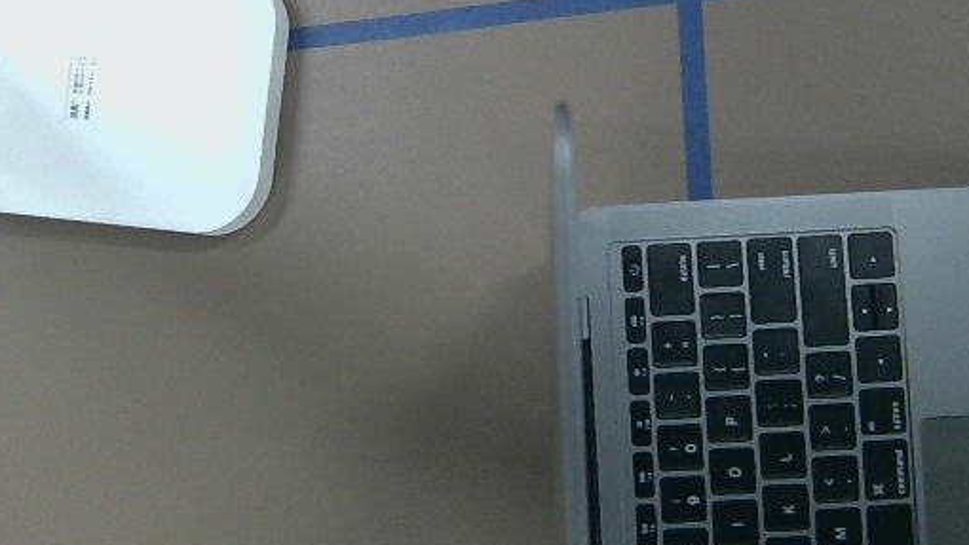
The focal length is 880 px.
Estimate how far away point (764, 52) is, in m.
0.355
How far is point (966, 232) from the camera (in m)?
0.332
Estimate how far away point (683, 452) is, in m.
0.346
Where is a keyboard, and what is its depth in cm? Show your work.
Pixel: (770, 441)
Edges: (635, 492), (911, 474)
Apparent size = √((911 − 635)² + (492 − 474)²) = 277 px
Physical size ≈ 10.4 cm
Depth = focal length × physical size ÷ apparent size = 880 × 10.4 ÷ 277 = 33.0 cm
